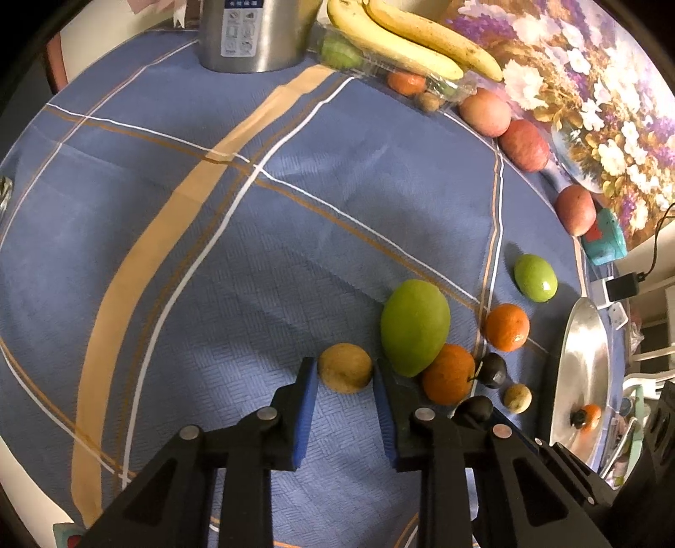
1. Compute the depth of the point at (515, 123) in camera coordinates. Measure in meters. Just the number.
0.227
2. In this photo, does the point at (387, 422) lie less than 0.04m from the point the shot was taken from? Answer yes or no.
no
3. From where this photo was taken, how far away is the point at (355, 339)? Measure in meters. Just the number.
0.144
4. What's the z-distance of the point at (186, 326) from the camera? Measure in meters. Just the number.
0.119
5. Where along the depth axis is the point at (398, 361), counting from the camera? Measure in meters. Just the number.
0.130
6. distance camera the point at (208, 456)
Measure in meters. Just the number.
0.060
7. How far apart are the point at (515, 123) and the point at (186, 326) in real space, point to point? Measure in meters. Just the number.
0.413
8. What's the distance to the point at (437, 176) from the camera position? Measure in meters. Just the number.
0.197
